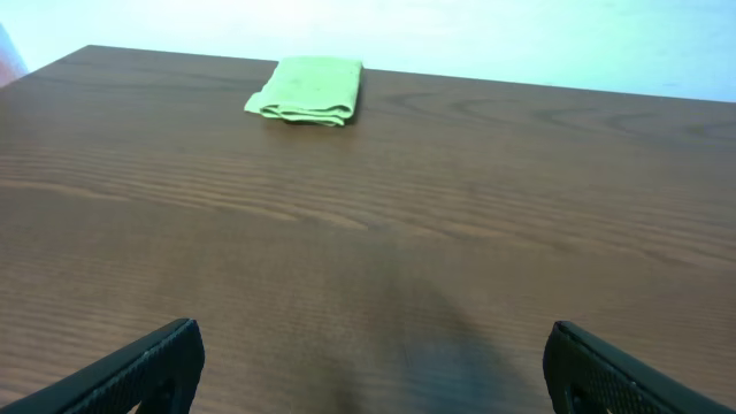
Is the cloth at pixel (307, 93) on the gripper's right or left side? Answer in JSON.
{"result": "left"}
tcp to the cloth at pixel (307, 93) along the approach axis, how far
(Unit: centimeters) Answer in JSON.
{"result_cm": 40.2}
